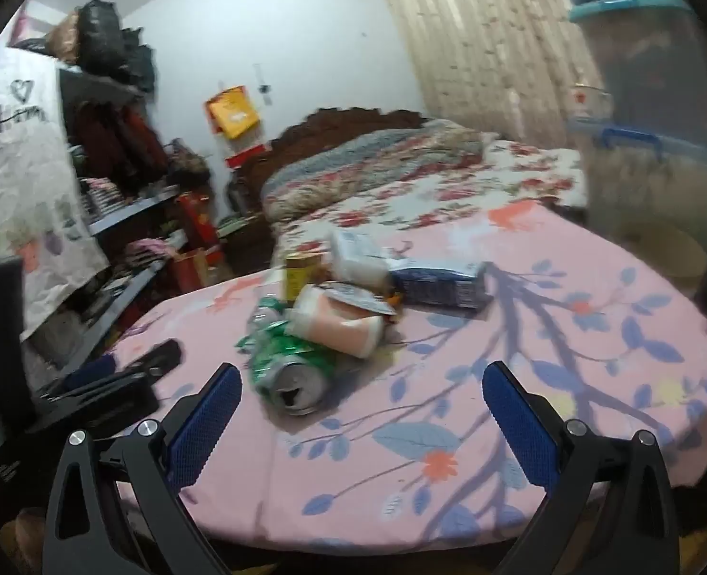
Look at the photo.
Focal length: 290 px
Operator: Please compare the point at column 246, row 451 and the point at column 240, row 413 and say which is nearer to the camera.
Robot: point at column 246, row 451
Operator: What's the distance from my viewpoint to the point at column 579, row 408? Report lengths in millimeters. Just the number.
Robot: 172
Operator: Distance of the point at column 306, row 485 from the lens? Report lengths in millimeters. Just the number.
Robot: 206
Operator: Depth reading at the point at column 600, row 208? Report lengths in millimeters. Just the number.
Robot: 527
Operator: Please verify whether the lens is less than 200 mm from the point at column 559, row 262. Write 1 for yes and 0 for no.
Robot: 0
